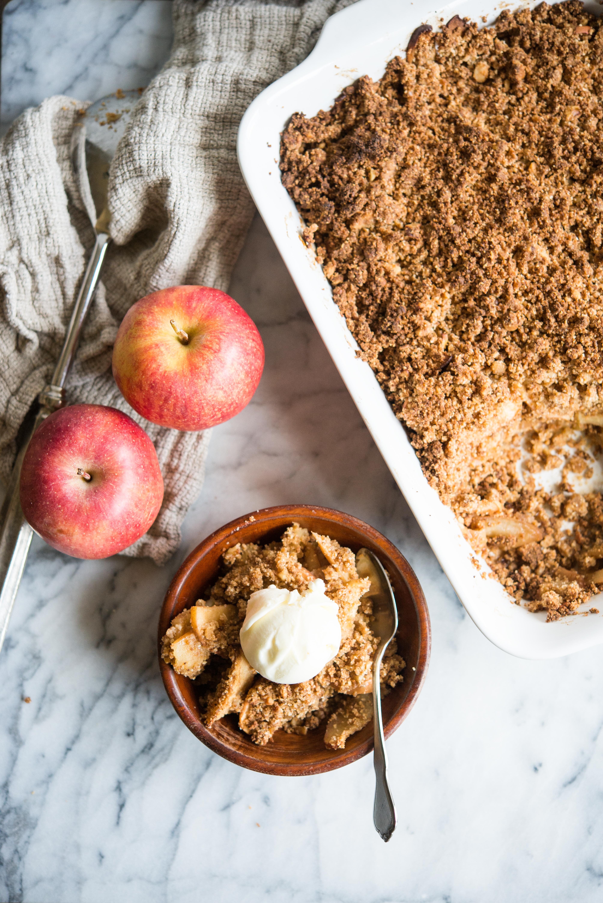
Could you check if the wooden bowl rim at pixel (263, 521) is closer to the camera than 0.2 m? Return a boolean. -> False
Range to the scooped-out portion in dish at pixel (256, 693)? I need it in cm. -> 35.1 cm
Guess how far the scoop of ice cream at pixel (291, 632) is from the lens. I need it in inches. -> 13.0 in
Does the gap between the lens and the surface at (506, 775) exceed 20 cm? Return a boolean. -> True
